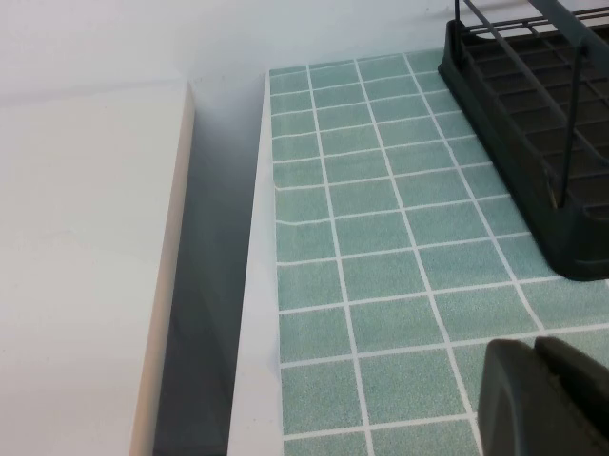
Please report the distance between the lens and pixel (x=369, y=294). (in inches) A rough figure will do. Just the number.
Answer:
13
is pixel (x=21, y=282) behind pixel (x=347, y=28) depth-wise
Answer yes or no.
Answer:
no
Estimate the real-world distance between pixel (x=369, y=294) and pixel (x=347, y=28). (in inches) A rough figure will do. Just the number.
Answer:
13
